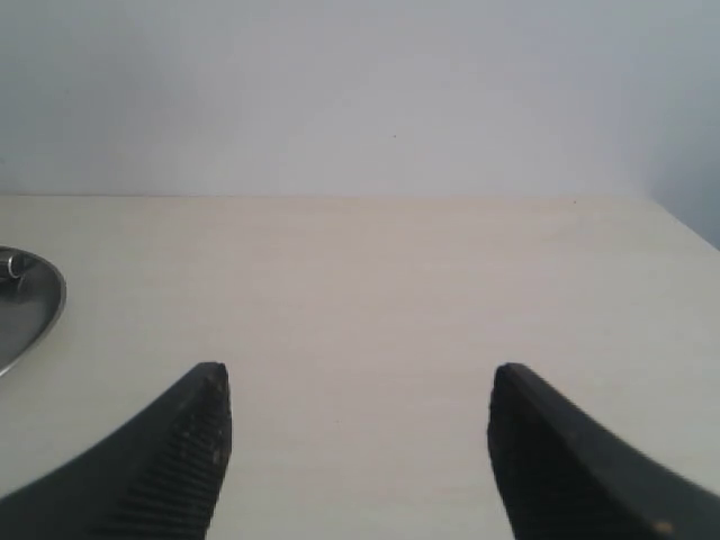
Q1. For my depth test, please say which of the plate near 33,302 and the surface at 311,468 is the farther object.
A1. plate near 33,302

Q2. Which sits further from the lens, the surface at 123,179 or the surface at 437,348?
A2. surface at 123,179

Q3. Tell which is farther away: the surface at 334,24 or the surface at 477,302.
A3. surface at 334,24

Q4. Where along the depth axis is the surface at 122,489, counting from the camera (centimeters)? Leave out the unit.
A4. 7.1

